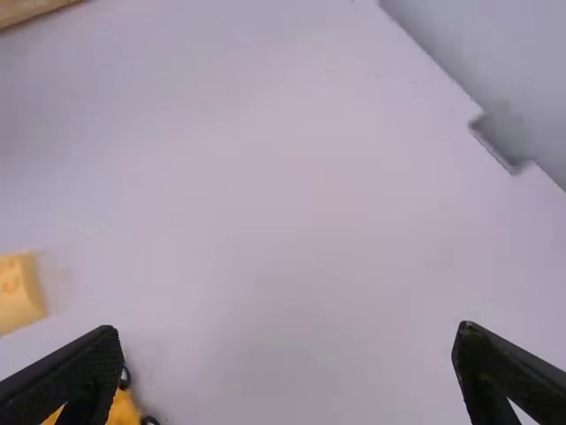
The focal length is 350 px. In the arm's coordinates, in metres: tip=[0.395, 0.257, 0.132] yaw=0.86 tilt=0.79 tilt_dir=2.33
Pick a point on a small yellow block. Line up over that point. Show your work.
Small yellow block: at (22, 309)
Where the gripper would land: (263, 339)
Error right in the picture ≈ -0.161 m
Error up in the picture ≈ 0.018 m
Picture right, in the arm's axes = (cos(yaw), sin(yaw)) = (cos(0.86), sin(0.86)) = (0.652, 0.758)
Picture up, in the arm's axes = (-sin(yaw), cos(yaw)) = (-0.758, 0.652)
Move = error right × picture right + error up × picture up = -0.161 × (0.652, 0.758) + 0.018 × (-0.758, 0.652) = (-0.119, -0.110) m
Goal = tip + move = (0.395, 0.257) + (-0.119, -0.110) = (0.276, 0.147) m
Distance to move = √((-0.119)² + (-0.110)²) = 0.162 m
Already lined up (within 0.02 m)? 0.162 ≥ 0.02, so no
